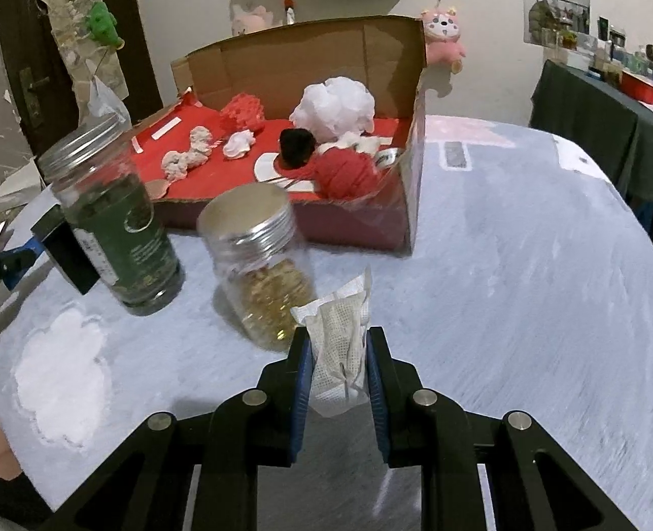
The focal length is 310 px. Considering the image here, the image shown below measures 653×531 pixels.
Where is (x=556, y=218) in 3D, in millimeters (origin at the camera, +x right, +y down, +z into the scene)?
(188, -38, 204)

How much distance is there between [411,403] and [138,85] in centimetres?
178.4

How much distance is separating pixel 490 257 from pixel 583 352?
0.089 m

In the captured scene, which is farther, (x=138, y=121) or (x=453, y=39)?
(x=138, y=121)

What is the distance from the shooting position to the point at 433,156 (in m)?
0.290

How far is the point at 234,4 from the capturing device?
0.961 metres

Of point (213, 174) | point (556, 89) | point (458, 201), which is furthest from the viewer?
point (556, 89)

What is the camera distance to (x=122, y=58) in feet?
3.393

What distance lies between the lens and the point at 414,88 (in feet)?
1.097

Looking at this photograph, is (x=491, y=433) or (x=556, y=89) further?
(x=556, y=89)

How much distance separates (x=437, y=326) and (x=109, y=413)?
0.647 feet

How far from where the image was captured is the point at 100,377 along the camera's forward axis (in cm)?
15.7

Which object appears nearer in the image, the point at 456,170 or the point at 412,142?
the point at 412,142

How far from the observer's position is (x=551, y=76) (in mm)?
746

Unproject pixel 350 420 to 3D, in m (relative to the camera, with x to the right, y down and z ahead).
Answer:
(0.010, 0.070, 0.130)

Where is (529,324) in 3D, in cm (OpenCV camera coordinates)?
(11.3, 3.4, 14.7)

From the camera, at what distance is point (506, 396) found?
0.122 metres

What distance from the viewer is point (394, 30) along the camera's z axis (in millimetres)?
288

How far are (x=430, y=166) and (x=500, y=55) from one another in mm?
1060

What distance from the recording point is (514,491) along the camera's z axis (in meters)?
0.044

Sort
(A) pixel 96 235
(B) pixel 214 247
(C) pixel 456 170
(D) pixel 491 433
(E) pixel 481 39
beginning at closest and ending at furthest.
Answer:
(D) pixel 491 433 < (B) pixel 214 247 < (A) pixel 96 235 < (C) pixel 456 170 < (E) pixel 481 39

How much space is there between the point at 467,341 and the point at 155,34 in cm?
183.3
